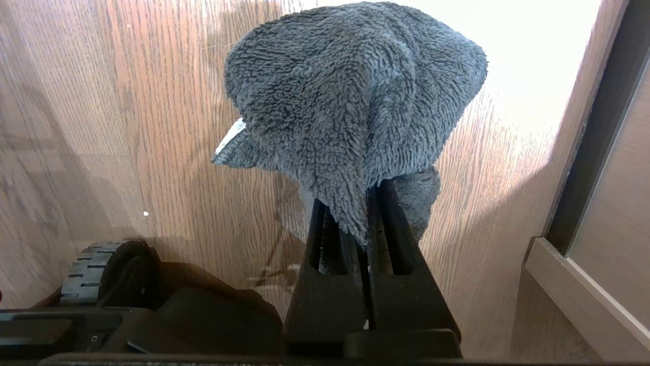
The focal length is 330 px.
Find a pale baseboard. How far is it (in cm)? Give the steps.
Location: (574, 285)
Edge pixels: (571, 323), (603, 289)
Size in the image = sqrt((603 - 571)**2 + (323 - 289)**2) = 47 px
True size ~ 7.6 cm
Depth = focal length * true size / size in the image = 330 * 7.6 / 47 = 53.4 cm
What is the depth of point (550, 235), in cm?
59.3
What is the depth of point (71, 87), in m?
0.45
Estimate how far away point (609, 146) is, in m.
0.49
